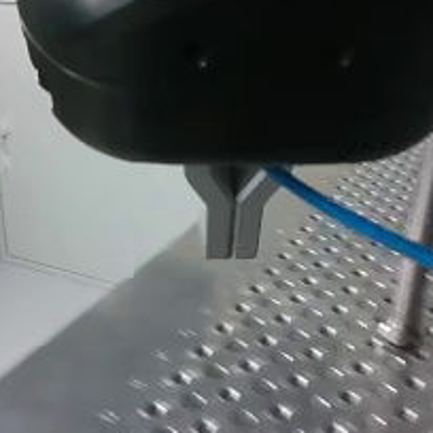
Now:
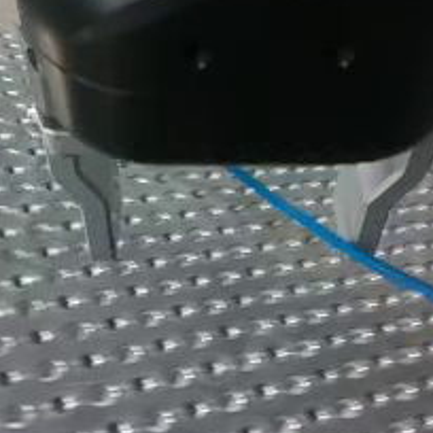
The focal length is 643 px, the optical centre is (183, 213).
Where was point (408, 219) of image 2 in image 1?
out of view
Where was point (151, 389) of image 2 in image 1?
out of view
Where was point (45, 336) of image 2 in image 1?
out of view
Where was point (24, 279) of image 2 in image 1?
out of view
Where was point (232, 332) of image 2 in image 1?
out of view
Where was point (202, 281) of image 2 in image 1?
out of view
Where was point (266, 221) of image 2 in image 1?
out of view
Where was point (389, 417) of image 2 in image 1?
out of view
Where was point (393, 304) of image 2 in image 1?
out of view
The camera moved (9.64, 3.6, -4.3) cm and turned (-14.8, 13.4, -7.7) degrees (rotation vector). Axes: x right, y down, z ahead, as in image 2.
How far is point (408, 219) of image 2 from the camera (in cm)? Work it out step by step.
Same point in image 1: out of view, so can't triangulate
Estimated depth ≈ 35.1 cm
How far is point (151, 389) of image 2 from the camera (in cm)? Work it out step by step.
Same point in image 1: out of view, so can't triangulate
Estimated depth ≈ 22.0 cm
